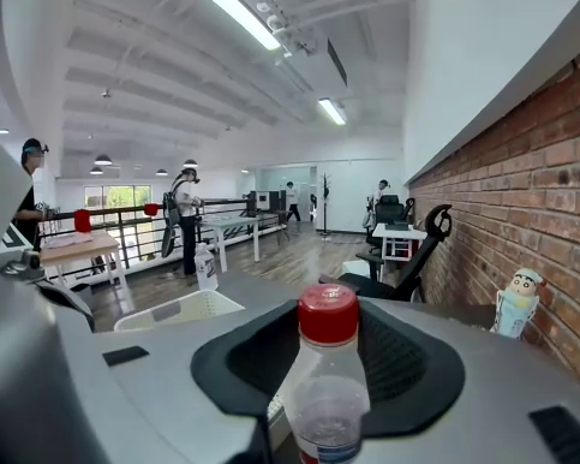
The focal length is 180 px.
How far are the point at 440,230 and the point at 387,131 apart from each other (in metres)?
4.44

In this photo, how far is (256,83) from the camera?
303.7 cm

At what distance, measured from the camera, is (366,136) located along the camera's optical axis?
4.20 meters

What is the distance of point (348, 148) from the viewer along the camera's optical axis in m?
4.53

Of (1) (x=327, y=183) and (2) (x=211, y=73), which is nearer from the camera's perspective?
(2) (x=211, y=73)

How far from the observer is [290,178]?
5.63 m

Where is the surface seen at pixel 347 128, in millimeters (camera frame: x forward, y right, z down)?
(4424, 1538, -2935)

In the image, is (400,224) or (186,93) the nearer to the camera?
(400,224)

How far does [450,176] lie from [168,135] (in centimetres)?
681.6

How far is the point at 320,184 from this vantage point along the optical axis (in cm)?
515.3

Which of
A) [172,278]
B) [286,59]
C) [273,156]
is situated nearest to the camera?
[286,59]

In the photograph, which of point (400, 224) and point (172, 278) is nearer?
point (400, 224)

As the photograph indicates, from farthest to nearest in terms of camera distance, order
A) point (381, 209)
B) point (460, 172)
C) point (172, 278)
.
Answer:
1. point (381, 209)
2. point (172, 278)
3. point (460, 172)

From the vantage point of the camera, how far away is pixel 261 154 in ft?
19.25

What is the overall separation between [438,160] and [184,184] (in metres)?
3.10

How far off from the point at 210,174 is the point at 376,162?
202.12 inches

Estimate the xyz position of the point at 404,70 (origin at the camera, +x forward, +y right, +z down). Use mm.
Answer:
(1774, 1628, -2479)

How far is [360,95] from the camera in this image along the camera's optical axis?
2827mm

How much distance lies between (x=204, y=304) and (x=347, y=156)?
198.24 inches

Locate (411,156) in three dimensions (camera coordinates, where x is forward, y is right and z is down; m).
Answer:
(2.169, 1.782, -1.118)

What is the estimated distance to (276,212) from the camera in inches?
176.40

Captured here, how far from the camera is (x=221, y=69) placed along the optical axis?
256.6cm

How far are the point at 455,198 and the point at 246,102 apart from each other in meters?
5.27
